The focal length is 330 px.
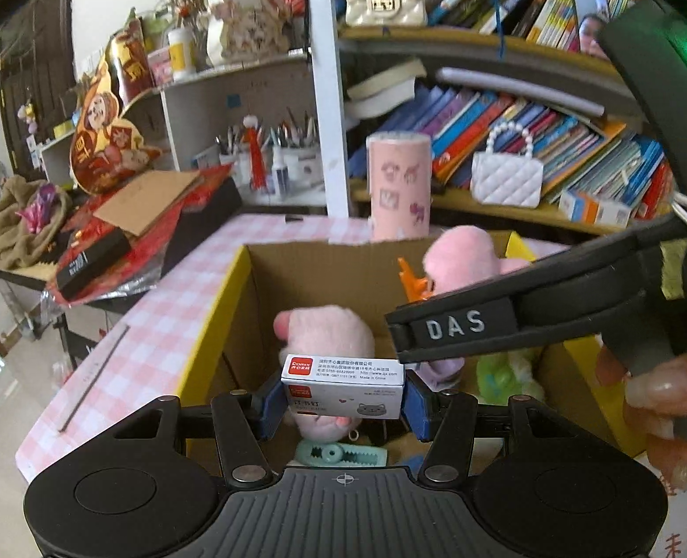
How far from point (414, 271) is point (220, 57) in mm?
456

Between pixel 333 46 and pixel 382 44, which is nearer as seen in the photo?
pixel 333 46

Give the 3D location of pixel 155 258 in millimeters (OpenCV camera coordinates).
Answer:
(-296, -36, 459)

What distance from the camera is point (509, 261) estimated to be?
0.170 meters

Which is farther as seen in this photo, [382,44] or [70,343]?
[70,343]

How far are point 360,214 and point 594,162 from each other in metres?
0.470

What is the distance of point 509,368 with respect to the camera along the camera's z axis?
20.5 cm

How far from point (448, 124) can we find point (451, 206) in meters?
0.151

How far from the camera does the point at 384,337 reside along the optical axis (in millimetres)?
323

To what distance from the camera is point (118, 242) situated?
47.2 cm

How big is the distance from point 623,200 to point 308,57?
0.637 metres

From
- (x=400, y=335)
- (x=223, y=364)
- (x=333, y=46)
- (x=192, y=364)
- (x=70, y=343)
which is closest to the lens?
(x=400, y=335)

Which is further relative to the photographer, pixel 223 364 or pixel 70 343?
pixel 70 343

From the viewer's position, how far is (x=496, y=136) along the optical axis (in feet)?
1.577

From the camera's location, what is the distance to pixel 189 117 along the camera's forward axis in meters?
0.688

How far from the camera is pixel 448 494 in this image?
0.050 metres

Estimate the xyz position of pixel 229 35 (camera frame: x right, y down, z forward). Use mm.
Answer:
(-183, -393, 398)

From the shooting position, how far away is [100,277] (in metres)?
0.448

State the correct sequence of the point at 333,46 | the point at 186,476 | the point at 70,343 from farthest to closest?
the point at 70,343 > the point at 333,46 > the point at 186,476

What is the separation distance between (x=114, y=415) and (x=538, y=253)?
60.7 cm

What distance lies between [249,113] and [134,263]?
560mm

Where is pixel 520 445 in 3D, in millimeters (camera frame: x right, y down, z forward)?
(42, 39, 62)

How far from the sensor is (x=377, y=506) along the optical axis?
0.049 meters
